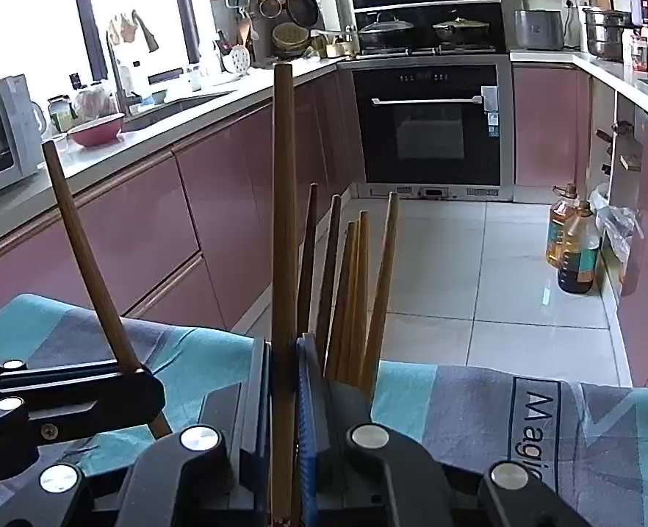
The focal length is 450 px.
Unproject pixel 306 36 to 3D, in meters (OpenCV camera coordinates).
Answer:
(-0.083, -1.392, 2.529)

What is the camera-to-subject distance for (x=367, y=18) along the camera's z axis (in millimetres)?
2366

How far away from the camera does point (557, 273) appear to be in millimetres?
1624

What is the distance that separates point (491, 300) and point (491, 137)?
3.151ft

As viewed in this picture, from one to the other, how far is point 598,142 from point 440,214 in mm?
905

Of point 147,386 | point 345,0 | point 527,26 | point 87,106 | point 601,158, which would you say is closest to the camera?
point 147,386

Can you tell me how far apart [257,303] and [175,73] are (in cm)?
122.4

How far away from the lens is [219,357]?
0.397m

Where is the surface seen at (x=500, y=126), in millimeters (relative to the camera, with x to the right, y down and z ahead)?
(904, -675, 2080)

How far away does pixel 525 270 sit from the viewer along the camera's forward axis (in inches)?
68.43

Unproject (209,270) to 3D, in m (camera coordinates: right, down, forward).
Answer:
(-0.346, 0.022, 1.342)

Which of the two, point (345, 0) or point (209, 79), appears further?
point (345, 0)

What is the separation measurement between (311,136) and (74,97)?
3.601ft

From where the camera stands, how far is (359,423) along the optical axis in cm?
8.7

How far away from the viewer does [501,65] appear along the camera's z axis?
1.919m

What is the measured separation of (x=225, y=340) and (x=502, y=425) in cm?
25.3

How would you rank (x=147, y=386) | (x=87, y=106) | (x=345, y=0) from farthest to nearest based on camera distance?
(x=345, y=0) > (x=87, y=106) > (x=147, y=386)

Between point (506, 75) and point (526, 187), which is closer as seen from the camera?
point (506, 75)

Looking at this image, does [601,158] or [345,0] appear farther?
[345,0]

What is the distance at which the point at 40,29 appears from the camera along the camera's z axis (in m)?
1.285

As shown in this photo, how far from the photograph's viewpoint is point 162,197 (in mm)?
1109

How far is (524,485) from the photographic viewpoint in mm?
67

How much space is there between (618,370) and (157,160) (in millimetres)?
1476
